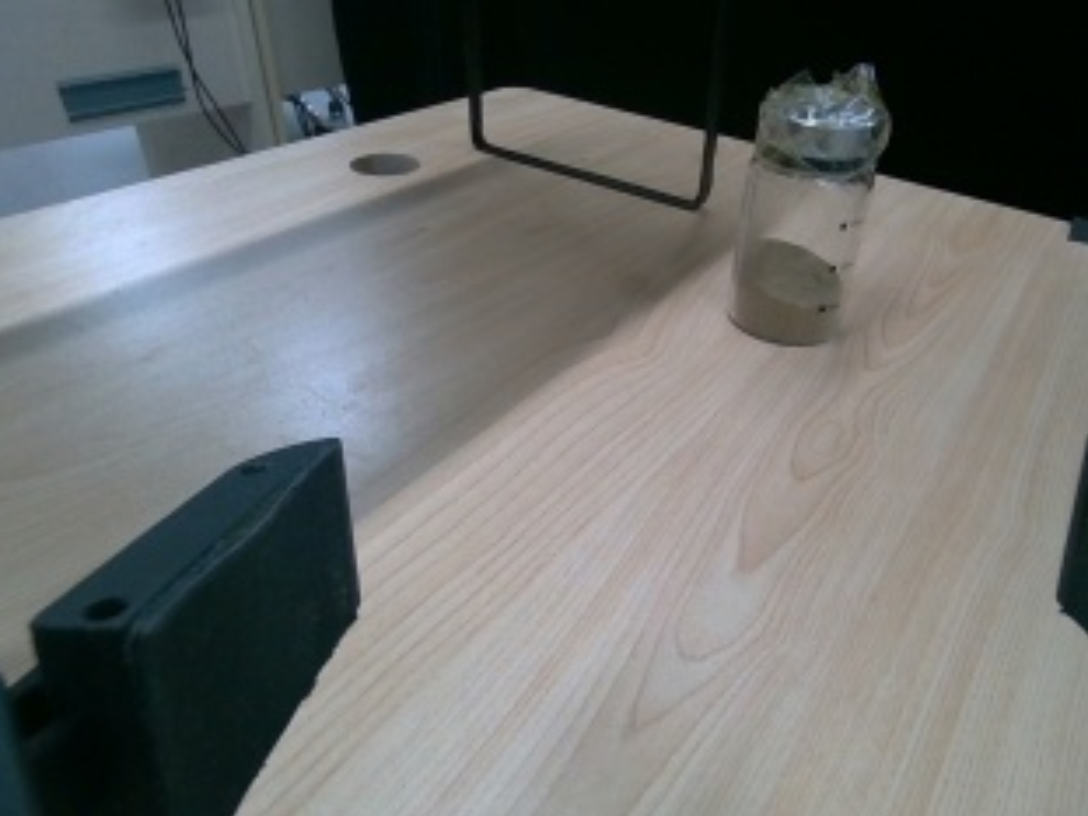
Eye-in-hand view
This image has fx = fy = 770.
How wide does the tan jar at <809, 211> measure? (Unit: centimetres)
7.5 centimetres.

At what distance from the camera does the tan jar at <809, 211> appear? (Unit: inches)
18.0 inches.

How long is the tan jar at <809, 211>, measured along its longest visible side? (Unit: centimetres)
16.4 centimetres.

